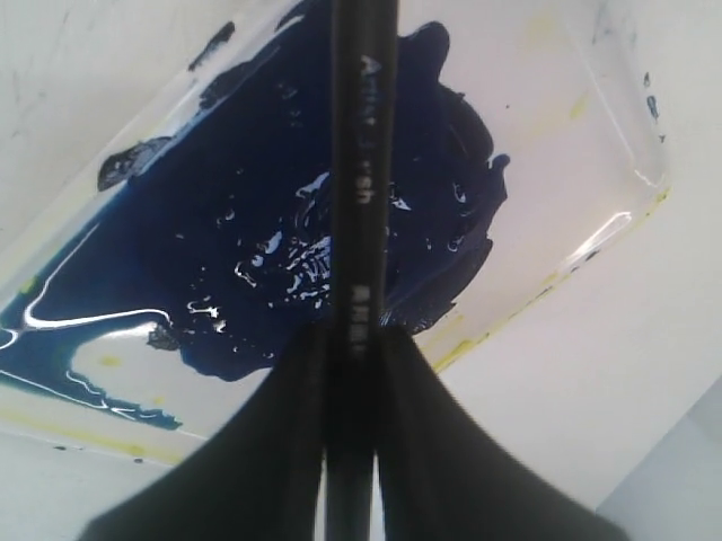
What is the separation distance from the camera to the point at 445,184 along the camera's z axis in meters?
0.213

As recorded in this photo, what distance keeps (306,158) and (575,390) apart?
0.266 metres

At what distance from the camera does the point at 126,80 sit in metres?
0.152

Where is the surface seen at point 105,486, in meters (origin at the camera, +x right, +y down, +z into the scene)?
(-0.115, 0.109, 0.253)

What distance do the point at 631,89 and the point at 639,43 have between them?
0.019 m

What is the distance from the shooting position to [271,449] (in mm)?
74

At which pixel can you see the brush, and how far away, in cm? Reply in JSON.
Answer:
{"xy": [359, 169], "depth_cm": 9.3}

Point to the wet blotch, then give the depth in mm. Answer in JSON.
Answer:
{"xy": [283, 225], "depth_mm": 198}

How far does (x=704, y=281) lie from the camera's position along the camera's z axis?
333 mm

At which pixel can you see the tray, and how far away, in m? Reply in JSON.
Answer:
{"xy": [587, 135], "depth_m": 0.224}

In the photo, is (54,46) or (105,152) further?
(105,152)

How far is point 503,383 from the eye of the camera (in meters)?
0.324

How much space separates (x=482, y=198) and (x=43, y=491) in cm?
22.4

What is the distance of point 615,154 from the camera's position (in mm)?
237

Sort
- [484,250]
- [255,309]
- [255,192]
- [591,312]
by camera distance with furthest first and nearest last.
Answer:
[591,312]
[484,250]
[255,309]
[255,192]

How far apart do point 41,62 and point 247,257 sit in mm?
87

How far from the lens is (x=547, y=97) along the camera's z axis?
0.205 meters

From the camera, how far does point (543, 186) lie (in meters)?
0.233

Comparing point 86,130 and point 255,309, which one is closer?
point 86,130

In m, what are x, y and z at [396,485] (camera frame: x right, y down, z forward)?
(0.006, 0.038, 0.090)
